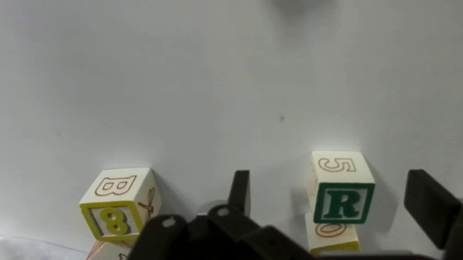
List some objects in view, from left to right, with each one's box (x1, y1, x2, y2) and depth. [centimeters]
wooden alphabet block: [80, 168, 161, 242], 16.6 cm
wooden alphabet block: [305, 213, 359, 255], 19.1 cm
wooden alphabet block: [308, 151, 375, 224], 16.1 cm

